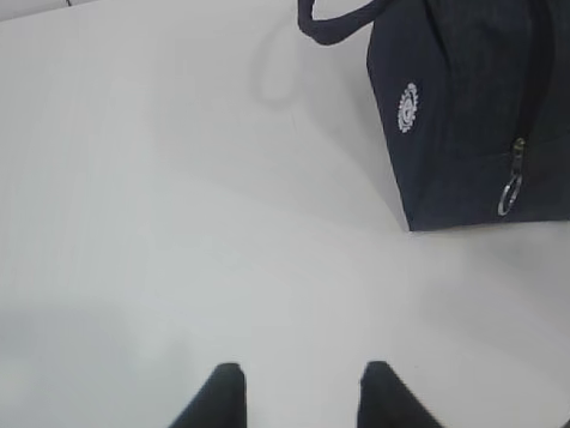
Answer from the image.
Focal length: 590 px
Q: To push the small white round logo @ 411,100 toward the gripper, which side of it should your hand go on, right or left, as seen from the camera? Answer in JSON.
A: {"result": "right"}
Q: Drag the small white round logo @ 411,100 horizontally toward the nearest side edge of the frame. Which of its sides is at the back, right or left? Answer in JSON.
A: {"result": "left"}
